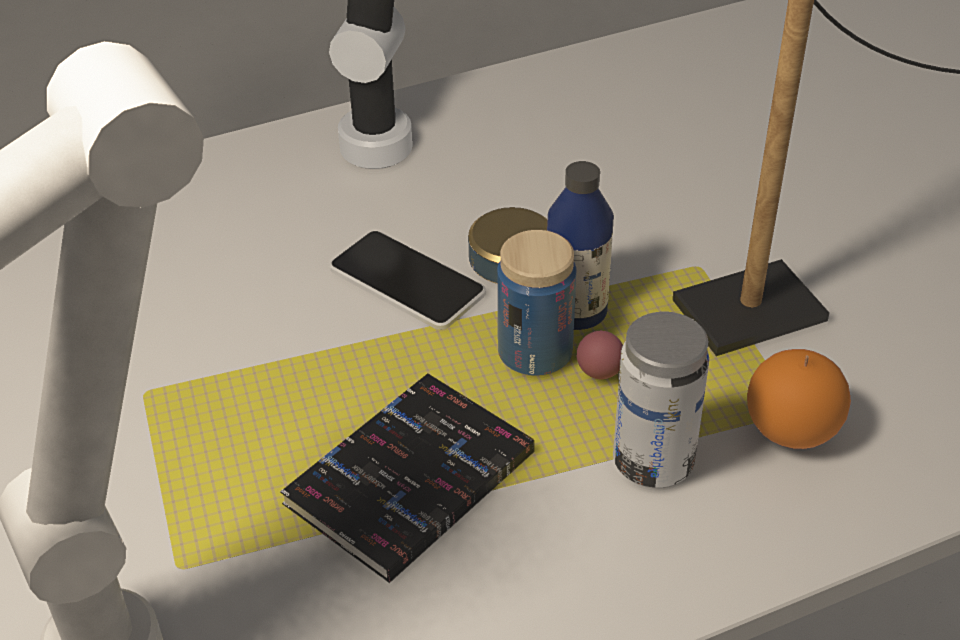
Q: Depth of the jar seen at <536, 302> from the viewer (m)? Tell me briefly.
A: The jar seen at <536, 302> appears at a camera distance of 1.14 m.
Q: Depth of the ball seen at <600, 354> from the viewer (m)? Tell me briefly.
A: The z-distance from the camera to the ball seen at <600, 354> is 1.17 m.
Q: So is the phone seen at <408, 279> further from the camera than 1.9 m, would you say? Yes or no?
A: no
